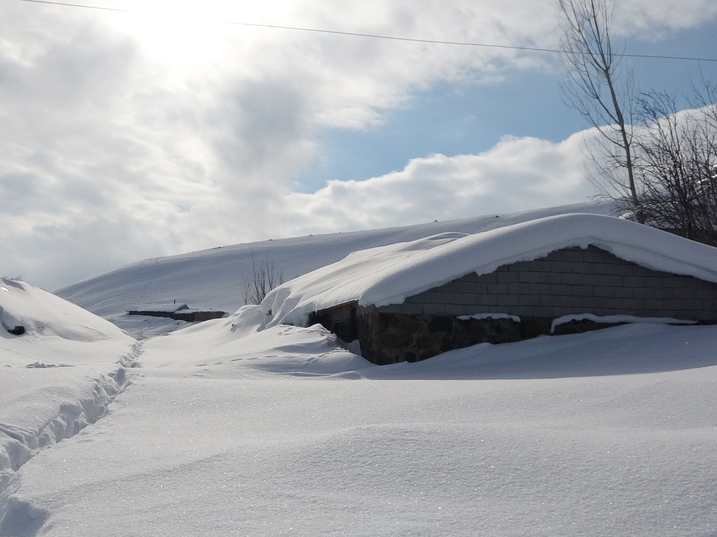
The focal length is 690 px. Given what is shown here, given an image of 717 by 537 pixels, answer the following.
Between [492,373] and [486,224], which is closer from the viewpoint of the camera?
[492,373]

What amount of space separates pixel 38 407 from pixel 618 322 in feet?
22.4

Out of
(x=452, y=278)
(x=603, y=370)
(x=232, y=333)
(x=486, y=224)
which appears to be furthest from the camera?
(x=486, y=224)

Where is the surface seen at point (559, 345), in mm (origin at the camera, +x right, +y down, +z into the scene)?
(2288, 892, 8218)

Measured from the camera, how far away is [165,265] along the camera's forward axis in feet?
198

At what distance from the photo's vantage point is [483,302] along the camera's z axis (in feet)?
28.0

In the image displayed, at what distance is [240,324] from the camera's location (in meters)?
15.2

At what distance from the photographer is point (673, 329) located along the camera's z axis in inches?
332

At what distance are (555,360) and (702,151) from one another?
21.3 feet

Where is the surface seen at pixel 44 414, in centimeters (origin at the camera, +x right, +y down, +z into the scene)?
(-212, 99, 449)

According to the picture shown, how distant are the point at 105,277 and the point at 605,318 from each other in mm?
56056

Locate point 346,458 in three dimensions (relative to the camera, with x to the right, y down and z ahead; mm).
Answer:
(-58, 884, 3221)

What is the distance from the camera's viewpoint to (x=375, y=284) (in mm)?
8331

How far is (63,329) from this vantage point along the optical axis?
1532cm

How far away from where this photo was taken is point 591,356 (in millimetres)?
7635

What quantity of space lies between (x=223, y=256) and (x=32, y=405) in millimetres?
56583

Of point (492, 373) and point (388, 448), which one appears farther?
point (492, 373)

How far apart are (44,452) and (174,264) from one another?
190 feet

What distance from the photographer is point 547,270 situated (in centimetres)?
869

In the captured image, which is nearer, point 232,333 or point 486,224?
point 232,333

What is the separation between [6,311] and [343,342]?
8.52 metres

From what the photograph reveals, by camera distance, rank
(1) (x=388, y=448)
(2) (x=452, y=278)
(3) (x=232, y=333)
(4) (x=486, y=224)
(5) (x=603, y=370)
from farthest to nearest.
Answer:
(4) (x=486, y=224), (3) (x=232, y=333), (2) (x=452, y=278), (5) (x=603, y=370), (1) (x=388, y=448)

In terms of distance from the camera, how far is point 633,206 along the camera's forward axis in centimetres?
1370
